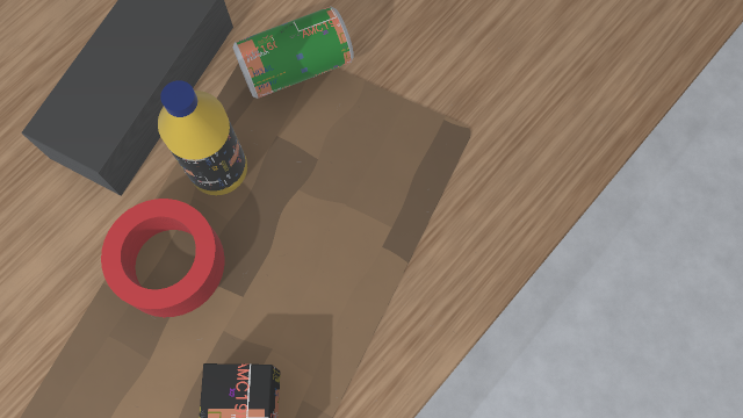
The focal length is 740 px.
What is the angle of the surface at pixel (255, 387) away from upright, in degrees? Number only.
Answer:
90
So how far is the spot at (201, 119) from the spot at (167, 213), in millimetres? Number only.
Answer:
128
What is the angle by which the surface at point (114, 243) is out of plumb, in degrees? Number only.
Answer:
90
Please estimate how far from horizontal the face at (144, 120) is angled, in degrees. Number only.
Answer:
90
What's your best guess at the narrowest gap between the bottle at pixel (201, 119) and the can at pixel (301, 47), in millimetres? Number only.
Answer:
52
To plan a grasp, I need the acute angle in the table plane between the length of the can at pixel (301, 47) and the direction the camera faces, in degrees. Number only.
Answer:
68
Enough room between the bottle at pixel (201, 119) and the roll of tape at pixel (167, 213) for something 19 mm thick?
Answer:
Yes
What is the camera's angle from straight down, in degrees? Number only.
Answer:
18
